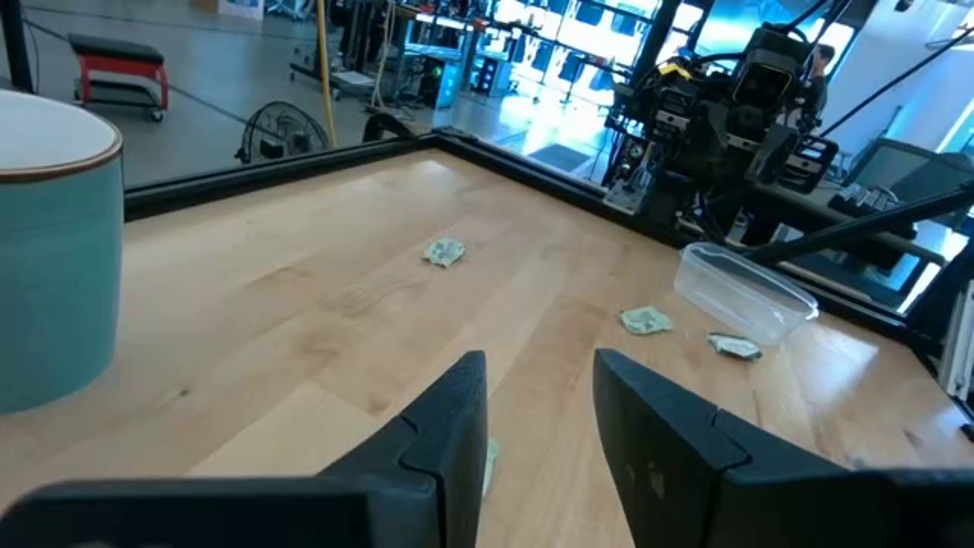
the light blue cup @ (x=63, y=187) approach depth from the gripper tips - 3.6 inches
the light blue cup lateral position vs fingertips - left by 6.9 inches
the light blue cup vertical alignment error from the tool axis, hand camera - up by 1.0 inches
